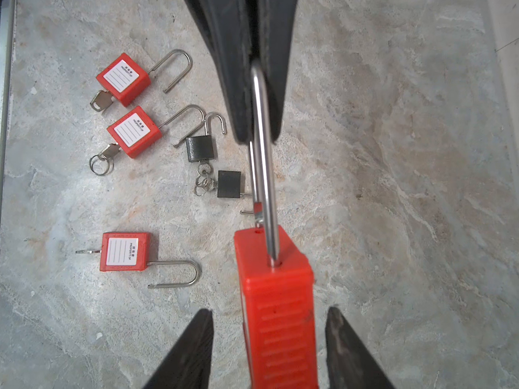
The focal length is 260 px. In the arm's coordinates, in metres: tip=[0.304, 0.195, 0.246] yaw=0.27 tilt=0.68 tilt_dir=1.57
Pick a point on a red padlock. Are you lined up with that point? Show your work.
Red padlock: pixel (123, 79)
Going straight down, the gripper lands at: (259, 324)
Error right in the picture ≈ -0.120 m
Error up in the picture ≈ 0.198 m
Picture right, in the arm's axes = (cos(yaw), sin(yaw)) = (cos(0.27), sin(0.27)) = (0.964, 0.267)
Picture up, in the arm's axes = (-sin(yaw), cos(yaw)) = (-0.267, 0.964)
Move = error right × picture right + error up × picture up = -0.120 × (0.964, 0.267) + 0.198 × (-0.267, 0.964) = (-0.169, 0.159) m
Target = tip + move = (0.304, 0.195) + (-0.169, 0.159) = (0.135, 0.354) m
Distance to move = √((-0.169)² + 0.159²) = 0.232 m
Lined up (within 0.02 m)? 0.232 ≥ 0.02, so no
